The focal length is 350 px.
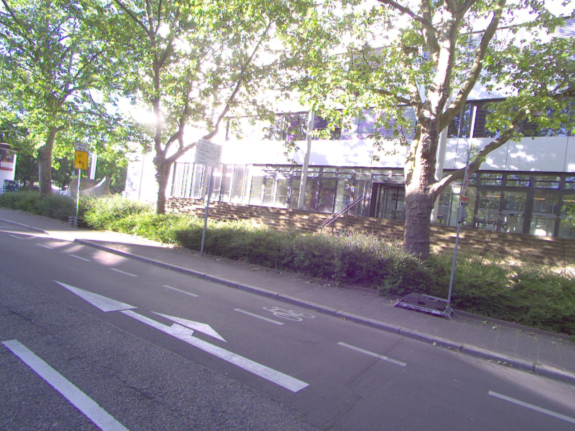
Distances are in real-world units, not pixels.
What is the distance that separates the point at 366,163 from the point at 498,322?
654 inches

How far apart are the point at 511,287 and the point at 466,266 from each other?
1269 millimetres

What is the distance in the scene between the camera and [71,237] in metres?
12.8

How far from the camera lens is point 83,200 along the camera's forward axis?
54.5 ft

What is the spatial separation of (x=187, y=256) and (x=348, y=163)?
577 inches

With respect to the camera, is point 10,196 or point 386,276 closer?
point 386,276

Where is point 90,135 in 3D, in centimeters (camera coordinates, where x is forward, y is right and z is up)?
(2172, -1154, 453)

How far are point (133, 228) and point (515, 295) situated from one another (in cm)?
1294

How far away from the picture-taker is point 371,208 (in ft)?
73.7

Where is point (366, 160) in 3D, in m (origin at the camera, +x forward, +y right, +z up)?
(22.47, 5.08, 3.41)

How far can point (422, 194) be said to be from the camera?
839 centimetres

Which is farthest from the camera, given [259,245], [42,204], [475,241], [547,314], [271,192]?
[271,192]

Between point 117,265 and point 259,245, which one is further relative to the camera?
point 259,245

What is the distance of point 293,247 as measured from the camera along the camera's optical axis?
32.4ft

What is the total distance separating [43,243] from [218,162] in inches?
221

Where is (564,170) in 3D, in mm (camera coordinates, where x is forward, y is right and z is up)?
(16494, 13397, 2088)

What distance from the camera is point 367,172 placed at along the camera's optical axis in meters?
23.1

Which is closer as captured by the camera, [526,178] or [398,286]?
[398,286]

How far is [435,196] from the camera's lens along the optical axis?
27.7 ft

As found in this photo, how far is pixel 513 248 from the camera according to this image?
13.0 metres

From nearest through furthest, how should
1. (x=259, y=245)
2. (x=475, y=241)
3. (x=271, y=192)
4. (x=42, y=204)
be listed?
(x=259, y=245)
(x=475, y=241)
(x=42, y=204)
(x=271, y=192)

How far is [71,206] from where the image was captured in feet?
54.9

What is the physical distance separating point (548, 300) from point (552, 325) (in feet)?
1.46
